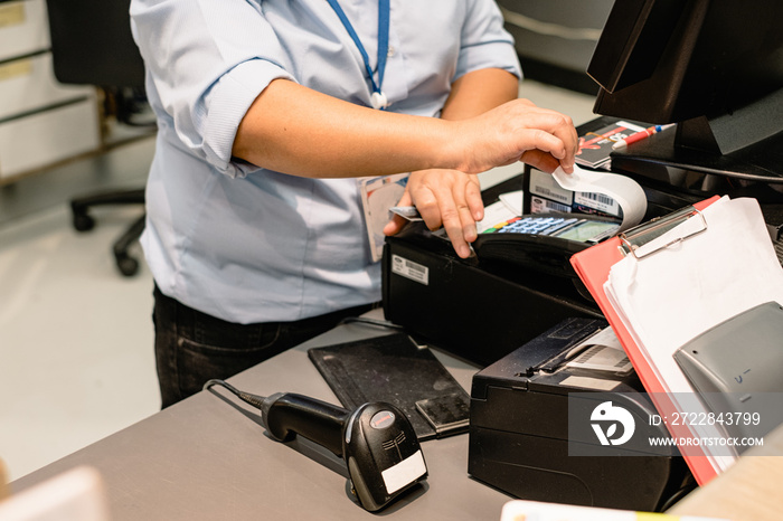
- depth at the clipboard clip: 1.23 m
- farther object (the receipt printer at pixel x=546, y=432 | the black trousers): the black trousers
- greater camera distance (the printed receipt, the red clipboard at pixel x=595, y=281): the printed receipt
